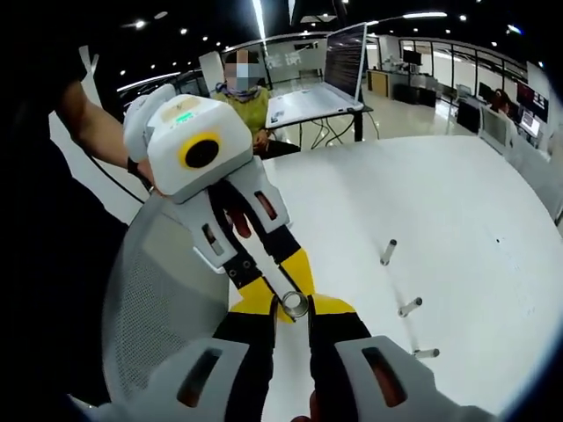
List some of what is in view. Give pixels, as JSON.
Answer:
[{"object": "ring", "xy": [295, 304]}]

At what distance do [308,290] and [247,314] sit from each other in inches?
2.32

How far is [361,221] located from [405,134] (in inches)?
103.07

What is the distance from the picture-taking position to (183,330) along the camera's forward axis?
0.825ft

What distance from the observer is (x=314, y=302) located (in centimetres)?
9.7

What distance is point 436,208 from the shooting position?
0.322 meters

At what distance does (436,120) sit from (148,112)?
4295mm

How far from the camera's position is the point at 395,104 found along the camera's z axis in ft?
10.457

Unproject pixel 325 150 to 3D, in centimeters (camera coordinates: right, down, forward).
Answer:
(11.5, -20.2, 55.6)

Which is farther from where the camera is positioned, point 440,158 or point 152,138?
point 440,158

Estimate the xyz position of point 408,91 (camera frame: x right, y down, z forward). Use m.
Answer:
(2.829, -2.922, 3.020)

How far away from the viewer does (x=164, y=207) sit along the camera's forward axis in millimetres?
298

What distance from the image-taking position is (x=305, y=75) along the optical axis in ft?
13.959

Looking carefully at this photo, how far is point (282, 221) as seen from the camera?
14.0 centimetres

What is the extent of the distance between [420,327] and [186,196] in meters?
0.333

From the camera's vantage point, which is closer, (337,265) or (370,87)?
(337,265)

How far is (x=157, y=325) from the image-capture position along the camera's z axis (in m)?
0.207

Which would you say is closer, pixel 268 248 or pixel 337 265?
pixel 268 248
